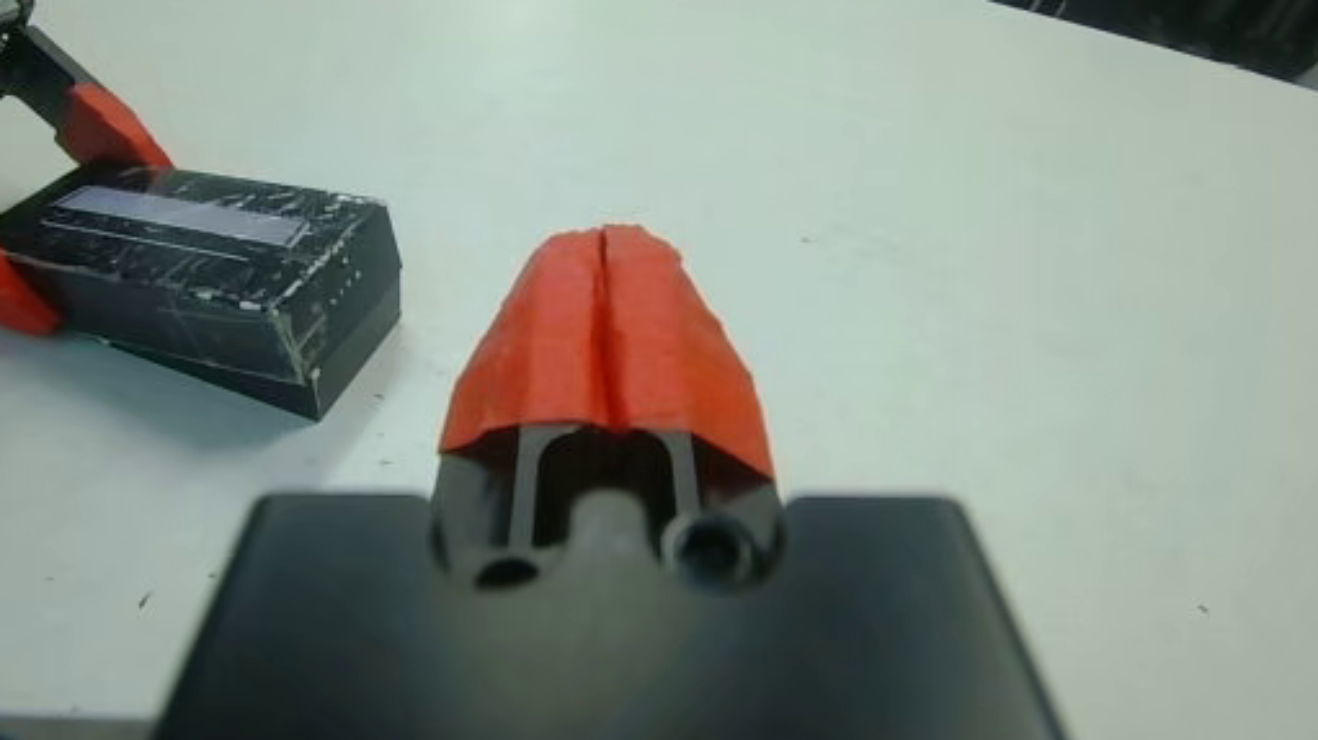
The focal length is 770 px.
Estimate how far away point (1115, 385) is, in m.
0.280
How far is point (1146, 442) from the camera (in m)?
0.261
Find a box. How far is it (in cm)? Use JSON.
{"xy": [256, 287], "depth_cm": 19.5}
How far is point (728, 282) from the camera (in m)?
0.291
